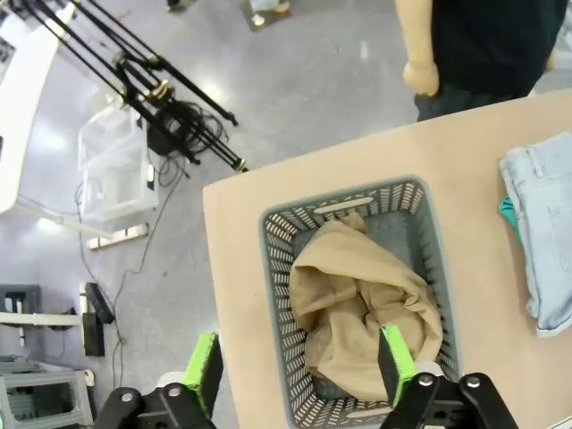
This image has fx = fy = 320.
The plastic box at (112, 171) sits 185 centimeters from the camera.
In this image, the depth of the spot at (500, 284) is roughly 42 centimeters.
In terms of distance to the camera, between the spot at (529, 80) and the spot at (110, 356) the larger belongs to the spot at (110, 356).
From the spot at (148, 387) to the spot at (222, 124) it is 149 centimeters.
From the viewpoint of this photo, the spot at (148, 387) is 147 centimeters away.
